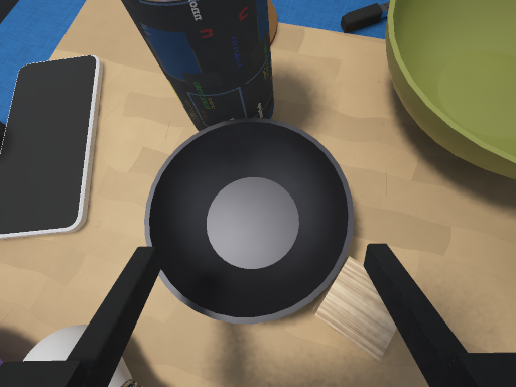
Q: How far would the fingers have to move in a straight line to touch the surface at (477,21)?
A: About 245 millimetres.
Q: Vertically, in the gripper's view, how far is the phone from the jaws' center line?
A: 20 millimetres up.
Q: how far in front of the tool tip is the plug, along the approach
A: About 159 millimetres.
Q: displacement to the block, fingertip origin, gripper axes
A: 47 millimetres right, 33 millimetres down and 0 millimetres back.
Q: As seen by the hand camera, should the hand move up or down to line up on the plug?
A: Up.
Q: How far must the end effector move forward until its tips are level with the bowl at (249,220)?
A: About 64 millimetres.
